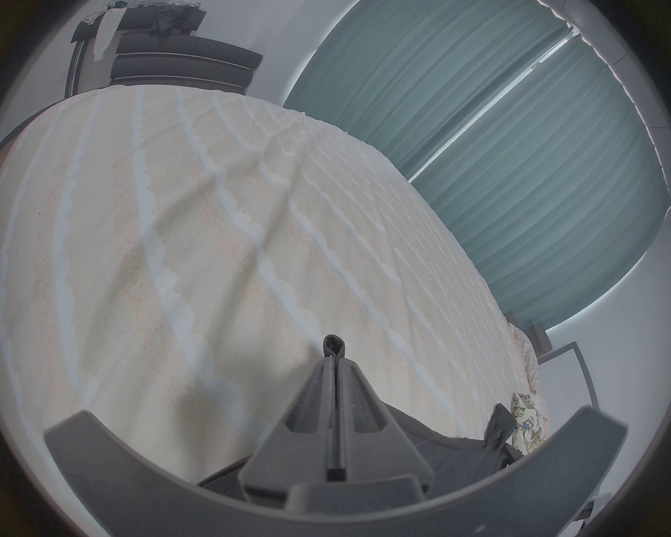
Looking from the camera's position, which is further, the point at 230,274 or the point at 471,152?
the point at 471,152

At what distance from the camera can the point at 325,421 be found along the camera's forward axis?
50mm

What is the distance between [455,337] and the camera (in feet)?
0.937

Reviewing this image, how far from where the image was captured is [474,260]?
1221 millimetres

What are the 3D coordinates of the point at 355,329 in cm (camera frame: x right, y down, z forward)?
(1.9, 5.7, 16.5)

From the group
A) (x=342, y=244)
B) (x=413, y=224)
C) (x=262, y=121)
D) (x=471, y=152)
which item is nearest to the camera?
(x=342, y=244)

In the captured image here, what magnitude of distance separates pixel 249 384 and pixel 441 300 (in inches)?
13.69

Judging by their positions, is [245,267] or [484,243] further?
[484,243]

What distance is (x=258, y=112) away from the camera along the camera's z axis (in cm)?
31.0

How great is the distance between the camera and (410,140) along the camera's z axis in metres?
1.131

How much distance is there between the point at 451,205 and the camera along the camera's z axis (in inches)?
46.14

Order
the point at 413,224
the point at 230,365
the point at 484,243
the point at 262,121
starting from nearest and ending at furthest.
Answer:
the point at 230,365
the point at 262,121
the point at 413,224
the point at 484,243

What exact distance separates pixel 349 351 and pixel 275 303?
74 mm

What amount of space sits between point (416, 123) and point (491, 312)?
4.374 ft

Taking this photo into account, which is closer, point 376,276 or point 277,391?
point 277,391

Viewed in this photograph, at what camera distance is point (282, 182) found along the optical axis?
213 mm

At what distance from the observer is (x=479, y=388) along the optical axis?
10.05 inches

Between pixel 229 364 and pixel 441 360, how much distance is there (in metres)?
0.265

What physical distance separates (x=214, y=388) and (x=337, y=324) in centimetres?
10.6

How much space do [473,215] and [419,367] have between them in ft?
4.568

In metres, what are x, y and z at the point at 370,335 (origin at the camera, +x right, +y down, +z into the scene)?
(0.034, 0.066, 0.171)

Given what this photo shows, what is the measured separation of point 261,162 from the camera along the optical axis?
212mm

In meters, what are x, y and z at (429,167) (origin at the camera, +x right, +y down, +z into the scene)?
(0.693, -0.741, 1.138)
